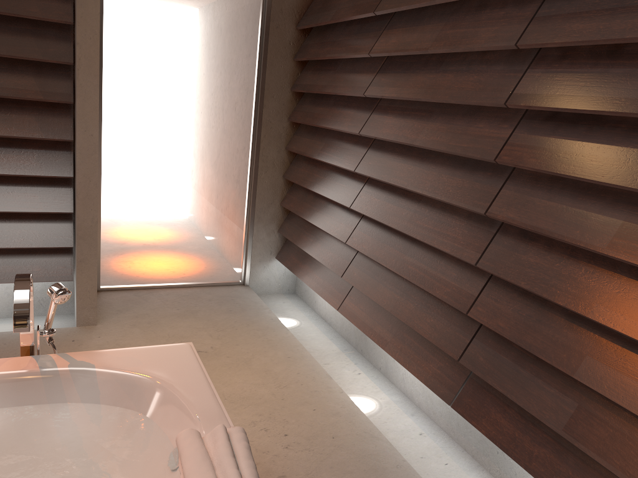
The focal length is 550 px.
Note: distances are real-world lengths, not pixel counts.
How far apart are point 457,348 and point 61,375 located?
4.50 ft

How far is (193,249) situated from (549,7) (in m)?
2.55

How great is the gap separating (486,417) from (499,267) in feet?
1.80

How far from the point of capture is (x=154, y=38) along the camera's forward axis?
319 centimetres

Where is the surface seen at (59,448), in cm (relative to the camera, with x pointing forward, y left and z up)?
(131, 62, -50)

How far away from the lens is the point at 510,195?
1896 millimetres

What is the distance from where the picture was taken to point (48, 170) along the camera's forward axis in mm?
2827

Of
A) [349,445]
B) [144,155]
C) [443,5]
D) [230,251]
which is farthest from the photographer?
[230,251]

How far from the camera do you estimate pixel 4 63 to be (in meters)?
2.69

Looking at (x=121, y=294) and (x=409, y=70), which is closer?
(x=409, y=70)

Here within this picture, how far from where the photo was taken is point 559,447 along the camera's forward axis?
68.4 inches

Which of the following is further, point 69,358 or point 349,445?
point 349,445

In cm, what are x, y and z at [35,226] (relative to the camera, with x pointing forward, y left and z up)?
(291, 149, 7)

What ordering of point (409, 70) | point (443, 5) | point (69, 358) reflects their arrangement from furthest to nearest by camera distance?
1. point (409, 70)
2. point (443, 5)
3. point (69, 358)

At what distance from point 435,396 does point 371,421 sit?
0.31 meters

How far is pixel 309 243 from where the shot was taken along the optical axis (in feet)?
11.1

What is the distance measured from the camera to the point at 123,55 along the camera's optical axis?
3.15m

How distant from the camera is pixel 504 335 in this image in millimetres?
1864

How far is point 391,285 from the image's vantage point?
259 cm

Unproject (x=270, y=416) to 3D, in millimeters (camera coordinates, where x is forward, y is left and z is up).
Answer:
(2289, 203, -734)

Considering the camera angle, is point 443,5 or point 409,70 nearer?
point 443,5

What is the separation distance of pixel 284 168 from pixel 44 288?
1624 millimetres

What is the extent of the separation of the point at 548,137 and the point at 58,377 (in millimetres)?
1620
